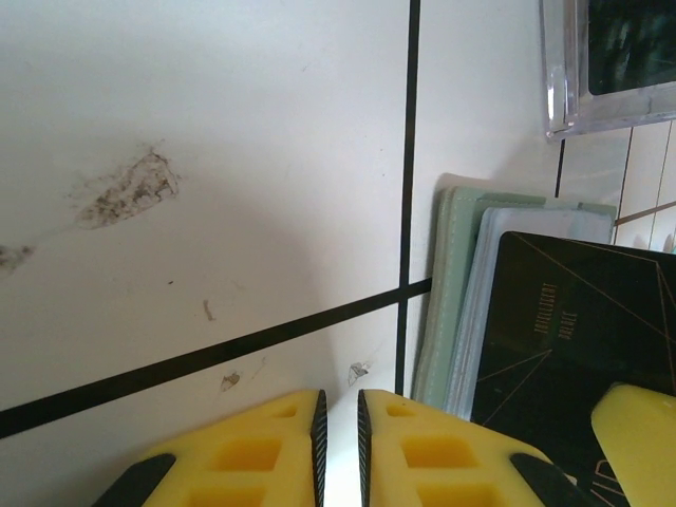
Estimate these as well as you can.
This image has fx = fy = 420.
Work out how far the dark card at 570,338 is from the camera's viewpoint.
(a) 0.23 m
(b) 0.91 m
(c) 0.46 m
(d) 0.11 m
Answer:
d
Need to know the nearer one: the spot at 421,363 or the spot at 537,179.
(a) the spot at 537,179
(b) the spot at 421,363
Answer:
b
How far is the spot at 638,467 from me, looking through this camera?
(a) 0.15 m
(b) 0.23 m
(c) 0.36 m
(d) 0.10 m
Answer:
d
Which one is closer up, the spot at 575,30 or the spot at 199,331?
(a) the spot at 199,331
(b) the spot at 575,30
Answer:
a
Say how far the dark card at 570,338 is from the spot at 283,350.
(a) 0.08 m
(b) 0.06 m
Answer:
a
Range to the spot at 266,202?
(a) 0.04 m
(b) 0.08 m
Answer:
b
